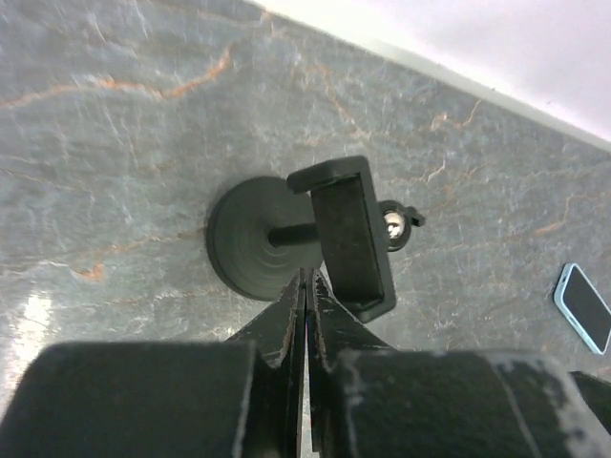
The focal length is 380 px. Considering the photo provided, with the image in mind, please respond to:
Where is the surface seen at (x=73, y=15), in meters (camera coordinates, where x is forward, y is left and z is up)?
(0.283, 0.181, 0.164)

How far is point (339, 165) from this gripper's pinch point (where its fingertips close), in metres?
0.049

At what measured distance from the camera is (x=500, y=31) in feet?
1.371

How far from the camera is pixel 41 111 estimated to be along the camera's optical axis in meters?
0.270

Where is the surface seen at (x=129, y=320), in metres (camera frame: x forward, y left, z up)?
(0.288, 0.141, -0.070)

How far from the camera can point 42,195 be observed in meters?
0.267

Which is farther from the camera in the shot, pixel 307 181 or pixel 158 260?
pixel 158 260

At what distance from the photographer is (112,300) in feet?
0.929

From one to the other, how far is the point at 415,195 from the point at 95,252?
0.328 metres

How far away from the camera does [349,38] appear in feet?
1.332

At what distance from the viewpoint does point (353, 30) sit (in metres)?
0.410

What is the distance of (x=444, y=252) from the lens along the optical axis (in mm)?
451

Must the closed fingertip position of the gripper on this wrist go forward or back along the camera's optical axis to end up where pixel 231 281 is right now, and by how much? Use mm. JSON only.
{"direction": "forward", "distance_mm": 165}

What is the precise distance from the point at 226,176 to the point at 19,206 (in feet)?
0.498

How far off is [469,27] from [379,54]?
103 millimetres

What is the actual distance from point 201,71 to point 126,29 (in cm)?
6.4

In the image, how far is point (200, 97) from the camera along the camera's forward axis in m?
0.325

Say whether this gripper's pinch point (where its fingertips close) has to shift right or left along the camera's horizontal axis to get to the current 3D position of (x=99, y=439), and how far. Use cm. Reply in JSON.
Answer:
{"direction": "left", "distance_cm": 1.6}

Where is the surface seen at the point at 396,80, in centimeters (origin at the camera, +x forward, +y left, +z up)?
(43.3, -9.9, 17.4)

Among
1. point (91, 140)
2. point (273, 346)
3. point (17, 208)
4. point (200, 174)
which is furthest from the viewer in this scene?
point (200, 174)

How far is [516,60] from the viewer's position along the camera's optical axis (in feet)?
1.534

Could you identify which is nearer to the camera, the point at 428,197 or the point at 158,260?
the point at 158,260

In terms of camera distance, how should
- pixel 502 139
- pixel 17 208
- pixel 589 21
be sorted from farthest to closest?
pixel 502 139
pixel 589 21
pixel 17 208

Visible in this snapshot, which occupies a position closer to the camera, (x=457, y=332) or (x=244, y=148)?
(x=244, y=148)

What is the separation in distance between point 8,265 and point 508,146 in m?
0.574

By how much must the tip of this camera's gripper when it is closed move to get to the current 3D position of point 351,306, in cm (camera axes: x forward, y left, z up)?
(1.5, -2.0, -1.5)

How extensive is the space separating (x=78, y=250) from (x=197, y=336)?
0.112 metres
